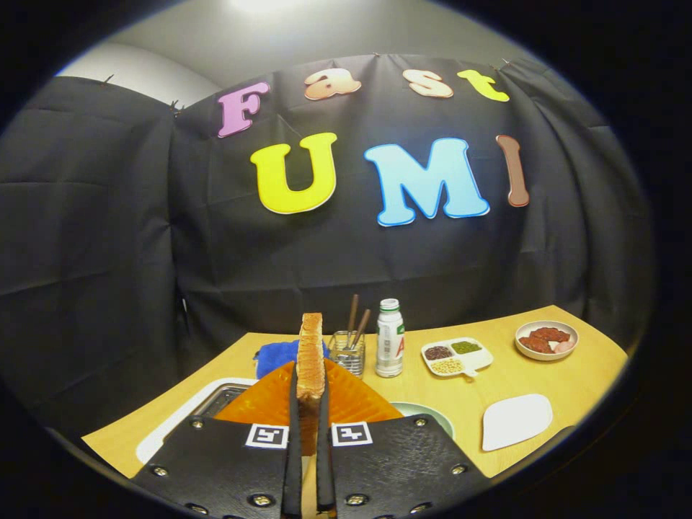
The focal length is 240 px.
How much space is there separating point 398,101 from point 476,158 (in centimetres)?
35.3

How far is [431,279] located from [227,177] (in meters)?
0.84

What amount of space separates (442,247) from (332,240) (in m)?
0.35

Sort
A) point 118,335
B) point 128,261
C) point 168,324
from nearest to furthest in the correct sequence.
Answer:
point 118,335, point 128,261, point 168,324

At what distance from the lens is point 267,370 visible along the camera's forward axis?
433mm

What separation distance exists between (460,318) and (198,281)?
1.02 m

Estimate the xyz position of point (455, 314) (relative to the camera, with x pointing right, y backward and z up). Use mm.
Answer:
(369, -708, -202)

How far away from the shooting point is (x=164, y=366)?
2.314 ft

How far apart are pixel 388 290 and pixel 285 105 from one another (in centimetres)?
89.6

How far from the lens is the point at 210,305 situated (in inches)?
33.32

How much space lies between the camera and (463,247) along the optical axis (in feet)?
2.21

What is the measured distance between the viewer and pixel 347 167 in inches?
28.22

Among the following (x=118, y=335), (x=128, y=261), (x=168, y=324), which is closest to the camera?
(x=118, y=335)

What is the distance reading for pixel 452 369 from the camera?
43.7 centimetres

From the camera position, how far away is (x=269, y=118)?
751 millimetres

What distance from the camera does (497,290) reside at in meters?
0.68

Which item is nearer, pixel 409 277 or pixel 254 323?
pixel 409 277

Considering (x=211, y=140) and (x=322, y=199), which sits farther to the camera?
(x=211, y=140)

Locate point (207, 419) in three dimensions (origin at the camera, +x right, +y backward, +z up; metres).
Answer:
(-0.047, -0.054, -0.066)

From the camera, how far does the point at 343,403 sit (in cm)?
8.7

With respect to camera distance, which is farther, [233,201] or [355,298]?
[233,201]

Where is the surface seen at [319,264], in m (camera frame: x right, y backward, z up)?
(-0.084, -0.756, -0.017)

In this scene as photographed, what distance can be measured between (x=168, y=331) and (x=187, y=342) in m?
0.14
